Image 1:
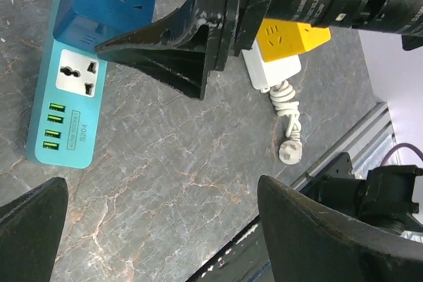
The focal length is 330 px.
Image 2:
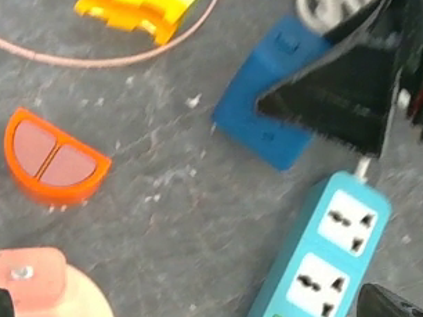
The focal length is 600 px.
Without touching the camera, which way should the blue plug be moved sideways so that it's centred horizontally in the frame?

left

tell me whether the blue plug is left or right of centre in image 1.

left

